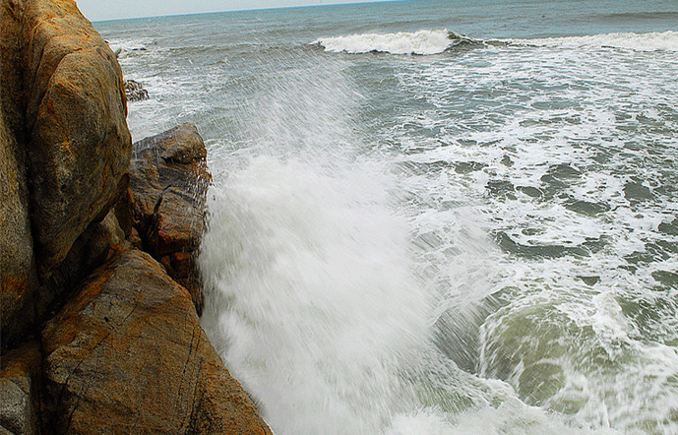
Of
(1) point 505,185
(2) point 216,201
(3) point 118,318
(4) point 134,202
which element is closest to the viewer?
(3) point 118,318

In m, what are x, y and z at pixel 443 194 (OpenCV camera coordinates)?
(1.53, -0.34, 6.16)

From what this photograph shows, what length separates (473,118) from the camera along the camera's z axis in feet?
31.2

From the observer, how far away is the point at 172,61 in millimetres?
20844

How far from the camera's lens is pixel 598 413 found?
2.97 meters

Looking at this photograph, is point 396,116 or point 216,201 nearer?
point 216,201

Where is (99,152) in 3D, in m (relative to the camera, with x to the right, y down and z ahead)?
(-1.44, -0.39, 2.54)

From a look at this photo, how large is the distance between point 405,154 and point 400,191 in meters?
1.60

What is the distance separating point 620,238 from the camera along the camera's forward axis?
193 inches

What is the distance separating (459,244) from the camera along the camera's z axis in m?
4.99

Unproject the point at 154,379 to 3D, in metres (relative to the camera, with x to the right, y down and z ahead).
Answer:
(-0.99, 0.87, 2.27)

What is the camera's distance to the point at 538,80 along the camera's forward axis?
492 inches

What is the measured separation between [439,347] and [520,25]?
31.4m

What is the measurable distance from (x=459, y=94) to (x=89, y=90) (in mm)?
10716

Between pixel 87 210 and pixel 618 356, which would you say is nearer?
pixel 87 210

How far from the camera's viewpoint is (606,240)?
4883mm

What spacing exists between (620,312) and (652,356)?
52cm

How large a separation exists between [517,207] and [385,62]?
14.1m

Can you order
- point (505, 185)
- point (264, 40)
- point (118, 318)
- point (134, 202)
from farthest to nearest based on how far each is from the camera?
1. point (264, 40)
2. point (505, 185)
3. point (134, 202)
4. point (118, 318)

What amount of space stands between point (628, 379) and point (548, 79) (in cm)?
1152

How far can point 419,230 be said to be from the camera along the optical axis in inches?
209

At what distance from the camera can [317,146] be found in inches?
320
